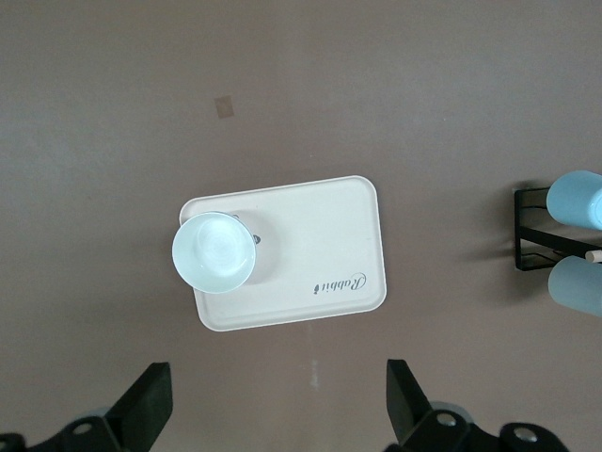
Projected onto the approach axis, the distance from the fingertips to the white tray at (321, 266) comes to 42 centimeters.
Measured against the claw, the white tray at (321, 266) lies right.
